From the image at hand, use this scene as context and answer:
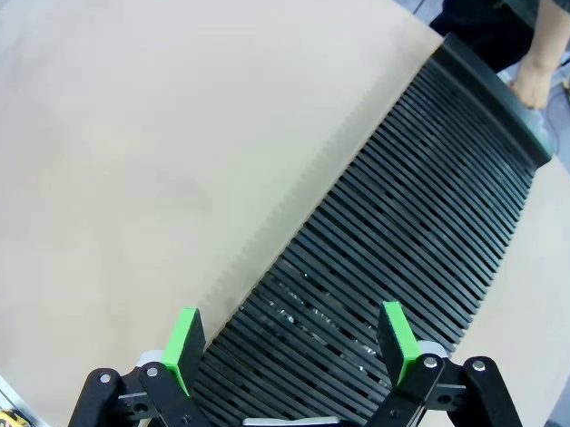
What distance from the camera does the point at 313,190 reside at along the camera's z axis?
276 mm

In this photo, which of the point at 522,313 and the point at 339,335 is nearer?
the point at 339,335

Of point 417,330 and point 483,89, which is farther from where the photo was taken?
point 483,89

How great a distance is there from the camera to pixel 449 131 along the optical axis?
28.1 cm

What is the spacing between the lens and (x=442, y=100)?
0.285 metres

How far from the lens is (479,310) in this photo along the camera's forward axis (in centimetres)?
26.9

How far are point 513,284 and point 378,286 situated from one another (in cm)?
17.6

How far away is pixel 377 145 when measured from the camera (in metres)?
0.267

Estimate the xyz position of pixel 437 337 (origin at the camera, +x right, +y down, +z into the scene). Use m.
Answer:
(0.133, 0.107, 0.248)

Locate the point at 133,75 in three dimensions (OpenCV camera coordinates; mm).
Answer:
(-144, -133, 271)

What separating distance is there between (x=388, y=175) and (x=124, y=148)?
0.229 meters

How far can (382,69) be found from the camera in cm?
31.1

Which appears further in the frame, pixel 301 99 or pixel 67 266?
pixel 301 99

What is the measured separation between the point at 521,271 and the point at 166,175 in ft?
1.224

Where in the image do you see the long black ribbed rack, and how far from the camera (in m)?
(394,230), 0.261 m

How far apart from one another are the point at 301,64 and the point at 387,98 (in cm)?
9.1

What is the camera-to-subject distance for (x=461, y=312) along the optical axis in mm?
255

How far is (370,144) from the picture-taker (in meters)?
0.267
